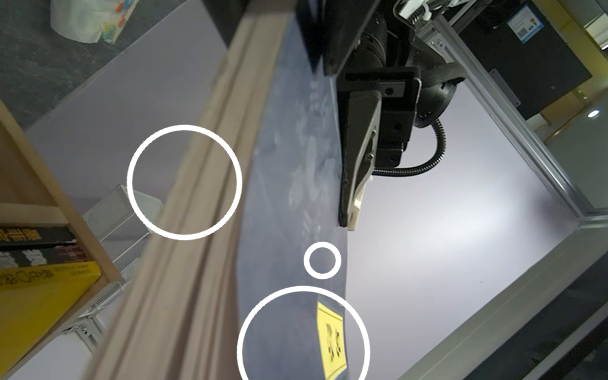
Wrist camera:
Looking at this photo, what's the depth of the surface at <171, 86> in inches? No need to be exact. 27 inches.
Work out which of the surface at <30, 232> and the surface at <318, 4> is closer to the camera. The surface at <318, 4>.
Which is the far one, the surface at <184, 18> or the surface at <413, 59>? The surface at <184, 18>.
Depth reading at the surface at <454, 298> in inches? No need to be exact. 26 inches.
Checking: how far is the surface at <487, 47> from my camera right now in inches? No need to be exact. 32 inches.
